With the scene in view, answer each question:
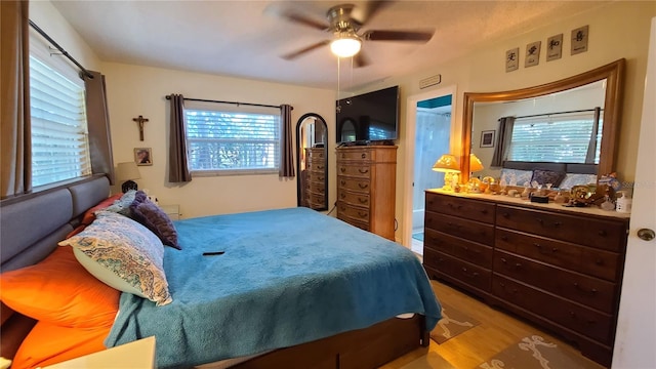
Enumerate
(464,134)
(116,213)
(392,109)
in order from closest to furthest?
(116,213)
(464,134)
(392,109)

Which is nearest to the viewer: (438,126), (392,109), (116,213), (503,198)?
(116,213)

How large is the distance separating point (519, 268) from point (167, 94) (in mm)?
4146

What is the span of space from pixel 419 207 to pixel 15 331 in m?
5.01

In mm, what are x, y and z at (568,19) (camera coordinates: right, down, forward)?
(1900, -1301, 2176)

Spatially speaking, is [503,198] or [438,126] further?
[438,126]

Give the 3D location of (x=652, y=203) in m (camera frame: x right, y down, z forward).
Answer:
(1.70, 0.10, 1.44)

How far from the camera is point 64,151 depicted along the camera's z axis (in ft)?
6.82

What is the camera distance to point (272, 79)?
385cm

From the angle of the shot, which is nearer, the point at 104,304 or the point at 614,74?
the point at 104,304

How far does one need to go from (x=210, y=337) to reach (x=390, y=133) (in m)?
3.22

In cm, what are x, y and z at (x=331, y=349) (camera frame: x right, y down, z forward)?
(2, 93, 156)

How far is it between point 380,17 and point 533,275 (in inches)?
90.0

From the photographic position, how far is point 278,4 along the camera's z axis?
190 cm

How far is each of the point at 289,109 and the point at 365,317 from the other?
3.24 metres

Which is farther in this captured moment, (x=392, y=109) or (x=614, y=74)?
(x=392, y=109)

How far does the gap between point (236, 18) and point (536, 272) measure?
3018mm

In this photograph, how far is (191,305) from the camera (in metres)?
1.25

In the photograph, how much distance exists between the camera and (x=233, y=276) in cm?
153

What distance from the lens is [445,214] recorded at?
110 inches

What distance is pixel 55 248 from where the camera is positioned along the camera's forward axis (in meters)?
1.42

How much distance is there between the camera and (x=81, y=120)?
2.48 meters

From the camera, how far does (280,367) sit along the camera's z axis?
1429 millimetres
